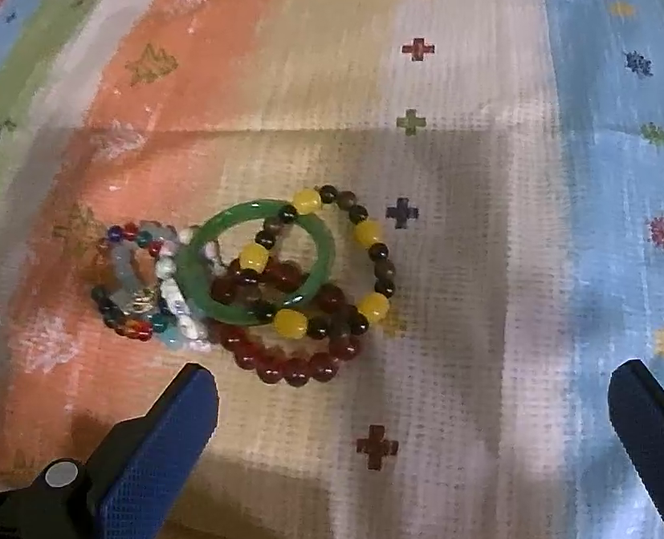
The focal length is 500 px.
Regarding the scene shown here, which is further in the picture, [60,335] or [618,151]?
[60,335]

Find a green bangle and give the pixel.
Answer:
(261, 272)

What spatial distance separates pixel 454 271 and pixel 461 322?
0.025 meters

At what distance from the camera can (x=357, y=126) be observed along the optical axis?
0.869 feet

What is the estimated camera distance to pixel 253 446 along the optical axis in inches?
8.39

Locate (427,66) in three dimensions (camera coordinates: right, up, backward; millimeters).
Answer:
(54, 120, -271)

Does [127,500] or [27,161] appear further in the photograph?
[27,161]

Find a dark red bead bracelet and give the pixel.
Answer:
(294, 358)

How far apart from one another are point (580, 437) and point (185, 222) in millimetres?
225

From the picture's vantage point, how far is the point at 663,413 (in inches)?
3.09

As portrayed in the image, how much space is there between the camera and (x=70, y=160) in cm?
29.7

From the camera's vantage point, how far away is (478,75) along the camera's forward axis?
26.1cm

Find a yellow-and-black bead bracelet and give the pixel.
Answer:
(370,265)

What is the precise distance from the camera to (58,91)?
331 mm

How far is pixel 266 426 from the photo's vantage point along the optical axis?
21.5cm

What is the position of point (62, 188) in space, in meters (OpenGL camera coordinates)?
(-0.180, 0.049, -0.289)

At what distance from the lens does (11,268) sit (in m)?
0.274

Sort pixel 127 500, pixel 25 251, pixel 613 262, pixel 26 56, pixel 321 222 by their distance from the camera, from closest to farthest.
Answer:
pixel 127 500, pixel 613 262, pixel 321 222, pixel 25 251, pixel 26 56

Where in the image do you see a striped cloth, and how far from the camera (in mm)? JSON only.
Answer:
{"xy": [624, 113], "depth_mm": 234}

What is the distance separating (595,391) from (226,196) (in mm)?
210

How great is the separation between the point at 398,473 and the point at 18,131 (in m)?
0.361
